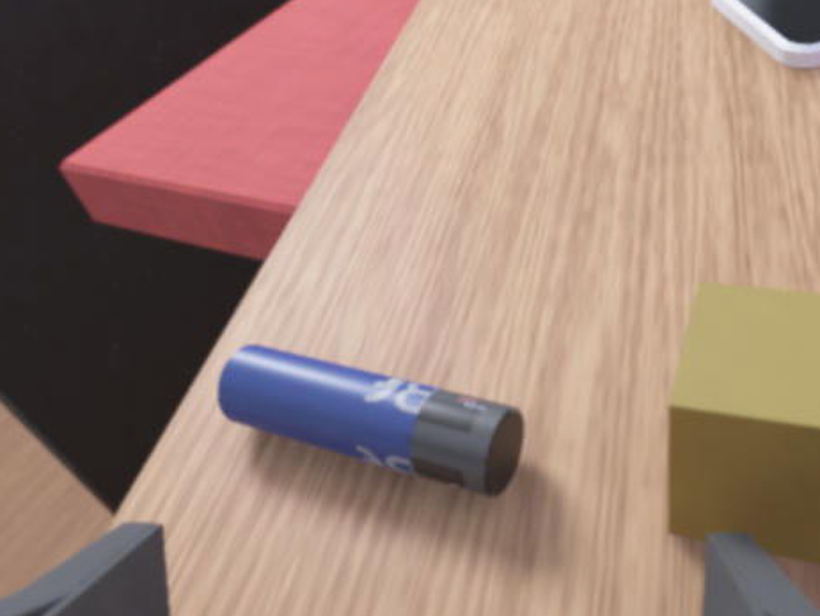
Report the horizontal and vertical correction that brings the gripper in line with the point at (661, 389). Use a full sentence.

To point right at the point at (661, 389), I need to shift 44 millimetres right and 21 millimetres up.

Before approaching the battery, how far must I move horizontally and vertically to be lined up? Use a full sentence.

The gripper is lined up with the battery once it moves 15 millimetres left and 19 millimetres up.

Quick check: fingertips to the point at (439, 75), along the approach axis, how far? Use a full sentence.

Along the tool axis, the point at (439, 75) sits beyond the tool tip by 187 millimetres.

